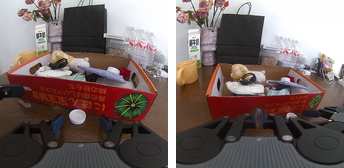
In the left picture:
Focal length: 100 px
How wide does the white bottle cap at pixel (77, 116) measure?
30 mm
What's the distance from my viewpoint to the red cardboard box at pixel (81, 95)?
158 mm
